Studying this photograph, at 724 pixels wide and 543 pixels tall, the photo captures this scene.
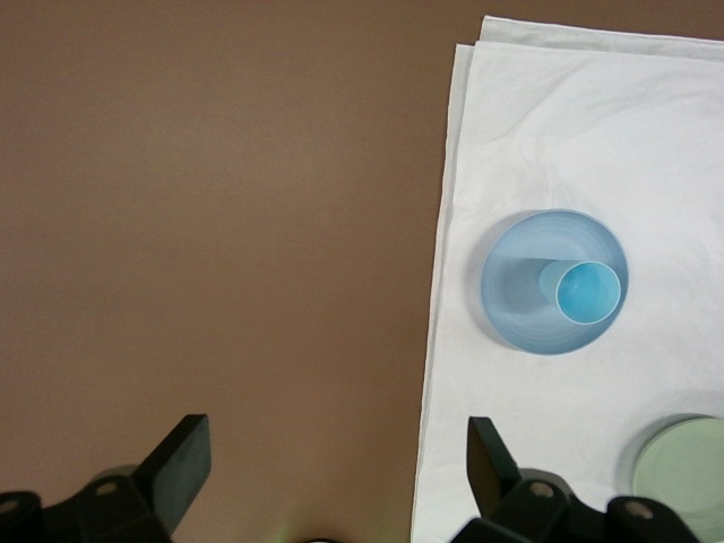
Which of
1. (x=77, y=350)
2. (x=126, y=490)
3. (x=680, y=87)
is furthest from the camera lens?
(x=77, y=350)

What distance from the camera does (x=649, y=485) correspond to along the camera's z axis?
0.645 m

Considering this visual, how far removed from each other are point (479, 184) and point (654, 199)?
0.236m

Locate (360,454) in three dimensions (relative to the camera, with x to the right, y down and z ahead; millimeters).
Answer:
(-8, 268, 658)

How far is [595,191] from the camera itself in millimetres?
581

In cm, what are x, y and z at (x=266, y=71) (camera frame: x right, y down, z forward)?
(-13.0, -26.8, 57.2)

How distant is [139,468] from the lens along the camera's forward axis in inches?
4.59

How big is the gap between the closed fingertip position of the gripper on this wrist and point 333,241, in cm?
45.8

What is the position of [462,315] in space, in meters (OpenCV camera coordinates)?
(0.135, 0.054, 0.615)

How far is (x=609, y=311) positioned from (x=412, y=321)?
24.7 centimetres

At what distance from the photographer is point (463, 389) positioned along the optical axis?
0.633 metres

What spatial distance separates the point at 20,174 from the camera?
23.81 inches

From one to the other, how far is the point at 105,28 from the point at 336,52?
0.999ft

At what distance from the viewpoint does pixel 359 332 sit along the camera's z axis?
62.7 cm

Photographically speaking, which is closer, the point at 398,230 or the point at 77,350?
the point at 398,230

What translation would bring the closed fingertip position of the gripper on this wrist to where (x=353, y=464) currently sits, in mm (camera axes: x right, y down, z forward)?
(-8, 222, 497)

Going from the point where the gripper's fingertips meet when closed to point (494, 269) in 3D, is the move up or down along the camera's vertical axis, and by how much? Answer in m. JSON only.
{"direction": "up", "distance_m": 0.071}

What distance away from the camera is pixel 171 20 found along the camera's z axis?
0.564 m

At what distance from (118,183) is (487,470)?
63.7 centimetres

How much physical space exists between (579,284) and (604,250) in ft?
0.242

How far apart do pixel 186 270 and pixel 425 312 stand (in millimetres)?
345

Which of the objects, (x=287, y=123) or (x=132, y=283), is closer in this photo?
(x=287, y=123)

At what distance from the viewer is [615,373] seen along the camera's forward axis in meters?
0.623

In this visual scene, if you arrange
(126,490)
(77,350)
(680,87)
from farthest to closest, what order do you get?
(77,350), (680,87), (126,490)

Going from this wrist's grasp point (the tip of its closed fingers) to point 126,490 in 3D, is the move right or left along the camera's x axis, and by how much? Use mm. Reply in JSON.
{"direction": "left", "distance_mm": 48}

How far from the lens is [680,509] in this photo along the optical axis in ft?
2.140
